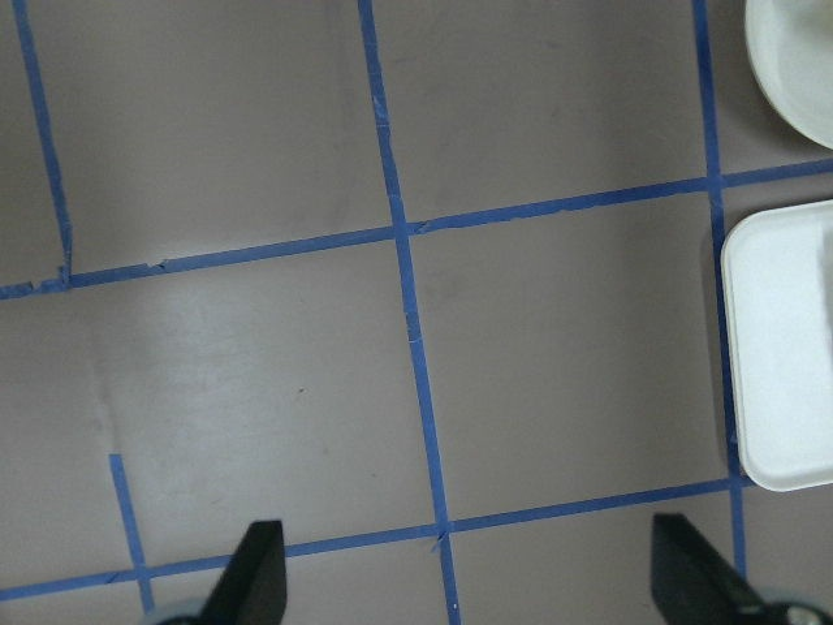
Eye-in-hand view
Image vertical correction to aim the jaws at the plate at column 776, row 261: up
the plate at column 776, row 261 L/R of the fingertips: right
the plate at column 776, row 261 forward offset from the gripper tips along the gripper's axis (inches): 12
